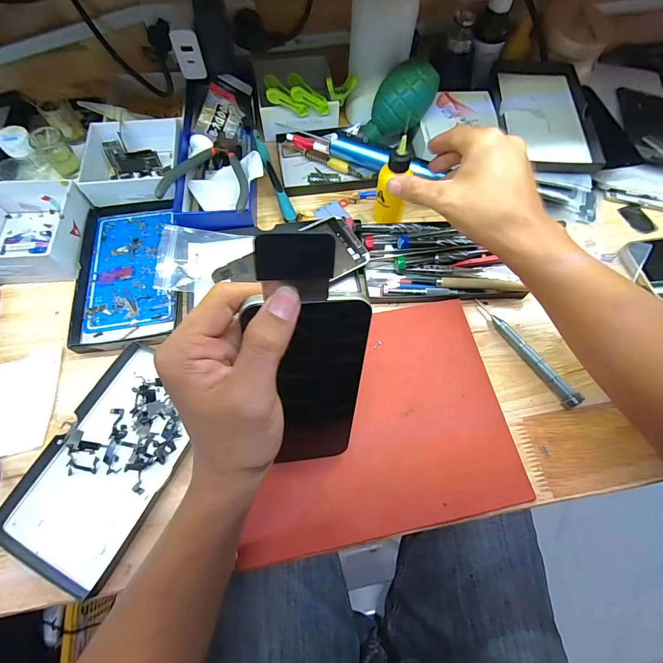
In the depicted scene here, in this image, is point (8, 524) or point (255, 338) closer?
point (255, 338)

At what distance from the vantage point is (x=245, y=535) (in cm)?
27.4

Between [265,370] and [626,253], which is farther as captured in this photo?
[626,253]

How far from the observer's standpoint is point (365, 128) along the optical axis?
444 millimetres

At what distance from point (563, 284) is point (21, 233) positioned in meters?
0.549

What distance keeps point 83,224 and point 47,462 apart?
253mm

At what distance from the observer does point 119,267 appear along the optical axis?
0.379 meters

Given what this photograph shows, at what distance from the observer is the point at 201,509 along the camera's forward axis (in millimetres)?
194

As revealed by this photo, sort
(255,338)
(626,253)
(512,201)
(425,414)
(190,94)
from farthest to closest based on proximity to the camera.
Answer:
(190,94), (626,253), (425,414), (512,201), (255,338)

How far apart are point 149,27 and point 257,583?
2.028 feet

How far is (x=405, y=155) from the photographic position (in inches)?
13.21

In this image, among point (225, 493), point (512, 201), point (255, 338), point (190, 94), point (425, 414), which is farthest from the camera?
point (190, 94)

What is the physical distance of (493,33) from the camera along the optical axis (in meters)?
0.460

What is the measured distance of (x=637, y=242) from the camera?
0.396 meters

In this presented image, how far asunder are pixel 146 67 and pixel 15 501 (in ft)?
1.696

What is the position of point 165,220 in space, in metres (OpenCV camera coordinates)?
(-0.194, -0.130, 0.406)

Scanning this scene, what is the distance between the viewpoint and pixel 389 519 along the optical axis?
28.0 centimetres

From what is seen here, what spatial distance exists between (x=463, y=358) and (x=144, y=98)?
531 mm

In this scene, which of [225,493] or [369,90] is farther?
[369,90]

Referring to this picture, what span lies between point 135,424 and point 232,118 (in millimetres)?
398

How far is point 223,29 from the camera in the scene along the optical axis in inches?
15.41

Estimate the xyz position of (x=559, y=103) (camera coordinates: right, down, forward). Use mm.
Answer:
(289, -288, 440)

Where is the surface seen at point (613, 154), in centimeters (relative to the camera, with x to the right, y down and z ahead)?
(32.8, -20.7, 40.6)
